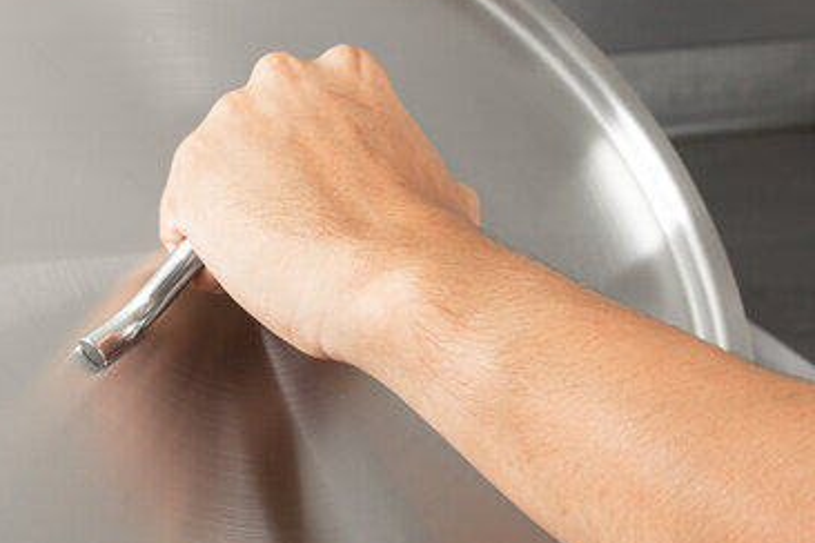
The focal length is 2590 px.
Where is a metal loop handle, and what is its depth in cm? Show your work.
Pixel: (139, 310)
Opposite edges: (87, 363), (194, 252)
Size in pixels = √((194 − 87)² + (363 − 252)²) = 154 px
True size ≈ 5.0 cm
Distance = focal length × true size / size in pixels = 2590 × 5.0 / 154 = 84.1 cm
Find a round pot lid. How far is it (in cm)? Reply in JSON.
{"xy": [25, 208], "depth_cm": 85.4}
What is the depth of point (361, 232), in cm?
82.6
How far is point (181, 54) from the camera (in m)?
0.90
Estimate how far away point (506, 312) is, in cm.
78.8
